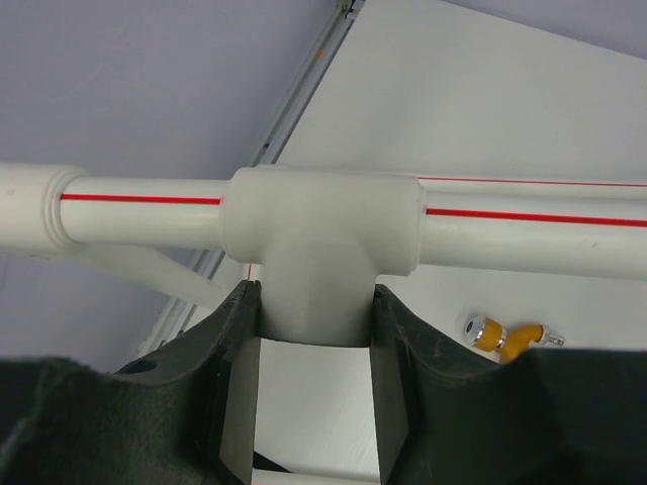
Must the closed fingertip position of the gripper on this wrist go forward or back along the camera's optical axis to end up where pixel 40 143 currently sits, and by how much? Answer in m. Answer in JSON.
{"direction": "forward", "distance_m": 0.156}

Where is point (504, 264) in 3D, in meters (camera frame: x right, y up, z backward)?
(0.053, -0.006, -0.116)

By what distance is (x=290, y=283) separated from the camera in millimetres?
117

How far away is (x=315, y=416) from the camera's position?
18.44 inches

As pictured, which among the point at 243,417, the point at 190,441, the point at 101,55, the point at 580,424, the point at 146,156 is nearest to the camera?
the point at 580,424

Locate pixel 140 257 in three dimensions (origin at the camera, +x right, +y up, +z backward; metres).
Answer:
(-0.100, -0.007, -0.214)

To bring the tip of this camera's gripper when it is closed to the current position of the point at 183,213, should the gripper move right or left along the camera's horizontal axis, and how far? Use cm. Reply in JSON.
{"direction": "left", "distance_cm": 4.0}

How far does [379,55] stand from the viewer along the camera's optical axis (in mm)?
599

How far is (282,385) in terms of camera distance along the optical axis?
481 mm

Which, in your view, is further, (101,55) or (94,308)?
(94,308)

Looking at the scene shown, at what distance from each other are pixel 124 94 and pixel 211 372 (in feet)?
1.18

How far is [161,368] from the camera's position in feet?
0.23

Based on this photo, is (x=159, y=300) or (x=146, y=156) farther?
(x=159, y=300)

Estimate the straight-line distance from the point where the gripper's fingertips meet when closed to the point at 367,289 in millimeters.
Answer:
34

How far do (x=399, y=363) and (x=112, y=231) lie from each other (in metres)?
0.10

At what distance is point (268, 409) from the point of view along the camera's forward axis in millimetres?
476

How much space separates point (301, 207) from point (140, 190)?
0.05 metres

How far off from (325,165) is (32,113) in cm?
34.5

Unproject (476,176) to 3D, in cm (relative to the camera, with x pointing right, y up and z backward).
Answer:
(20.4, 9.2, -53.1)

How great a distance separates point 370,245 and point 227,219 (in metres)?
0.04

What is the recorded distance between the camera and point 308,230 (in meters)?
0.12

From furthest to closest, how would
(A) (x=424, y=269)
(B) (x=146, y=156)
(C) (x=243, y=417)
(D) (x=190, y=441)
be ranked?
(A) (x=424, y=269) > (B) (x=146, y=156) > (C) (x=243, y=417) > (D) (x=190, y=441)

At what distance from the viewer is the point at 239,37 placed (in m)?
0.47

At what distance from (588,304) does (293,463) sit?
398 mm

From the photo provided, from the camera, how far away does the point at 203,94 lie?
1.499 feet

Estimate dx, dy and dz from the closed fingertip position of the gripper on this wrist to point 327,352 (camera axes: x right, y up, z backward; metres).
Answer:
(0.006, -0.114, -0.338)

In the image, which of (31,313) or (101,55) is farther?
(31,313)
